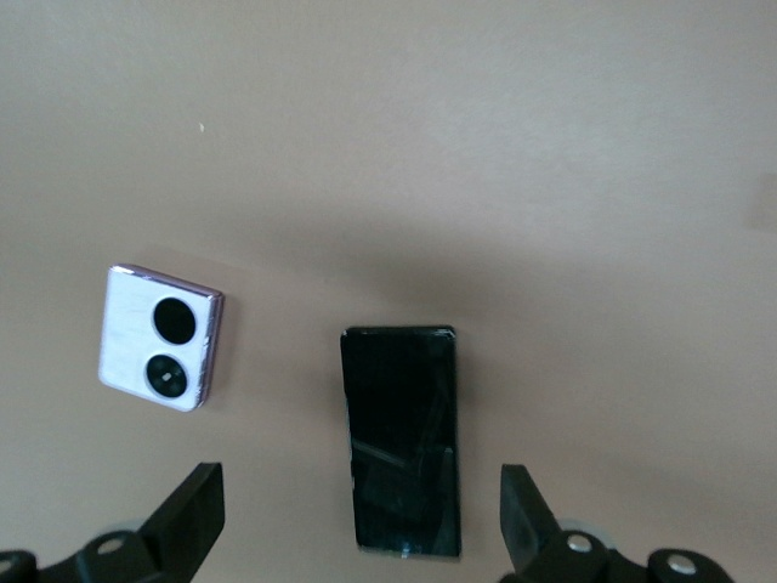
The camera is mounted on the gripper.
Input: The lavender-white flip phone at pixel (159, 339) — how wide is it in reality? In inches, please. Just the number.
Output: 3.1
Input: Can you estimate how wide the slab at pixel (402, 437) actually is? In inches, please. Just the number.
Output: 2.7
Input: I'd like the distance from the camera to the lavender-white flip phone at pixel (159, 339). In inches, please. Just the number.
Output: 12.1
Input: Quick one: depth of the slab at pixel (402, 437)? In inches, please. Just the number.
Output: 11.7
